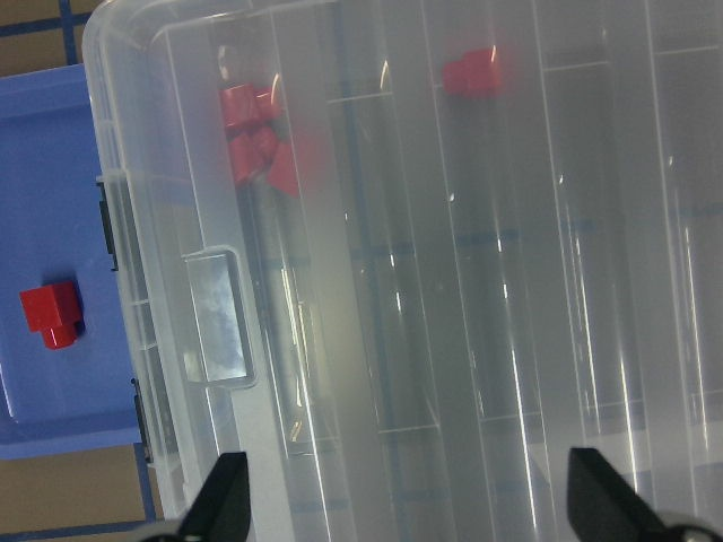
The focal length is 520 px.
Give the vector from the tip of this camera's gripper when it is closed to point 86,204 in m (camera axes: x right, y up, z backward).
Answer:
(-0.267, 0.120, -0.319)

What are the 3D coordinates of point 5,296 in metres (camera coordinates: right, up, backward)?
(-0.337, -0.022, -0.490)

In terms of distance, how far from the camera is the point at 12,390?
49.7 centimetres

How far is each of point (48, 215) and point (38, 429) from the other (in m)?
0.202

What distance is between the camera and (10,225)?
0.483 m

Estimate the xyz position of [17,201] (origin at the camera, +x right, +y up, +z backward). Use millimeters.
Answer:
(-319, 66, -480)

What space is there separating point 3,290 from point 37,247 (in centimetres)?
5.4

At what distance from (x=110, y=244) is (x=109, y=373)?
0.789ft

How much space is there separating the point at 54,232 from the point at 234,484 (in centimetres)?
44.3

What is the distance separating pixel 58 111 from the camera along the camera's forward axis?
1.542 feet

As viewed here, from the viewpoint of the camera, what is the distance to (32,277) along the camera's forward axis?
0.488m

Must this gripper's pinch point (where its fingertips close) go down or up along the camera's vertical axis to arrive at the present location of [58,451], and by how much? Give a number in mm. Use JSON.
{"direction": "down", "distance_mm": 106}

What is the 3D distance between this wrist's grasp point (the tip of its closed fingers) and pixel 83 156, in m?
0.444

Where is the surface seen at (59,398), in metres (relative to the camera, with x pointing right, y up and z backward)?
(-0.290, -0.119, -0.497)

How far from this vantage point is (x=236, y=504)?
5.20 inches

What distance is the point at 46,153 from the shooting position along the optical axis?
47.5 centimetres

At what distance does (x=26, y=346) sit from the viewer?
49.4 cm

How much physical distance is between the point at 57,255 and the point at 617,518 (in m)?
0.508

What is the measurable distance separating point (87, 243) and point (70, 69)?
0.503 ft

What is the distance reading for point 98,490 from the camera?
0.507 meters

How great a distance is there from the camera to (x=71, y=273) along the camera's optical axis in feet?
1.596
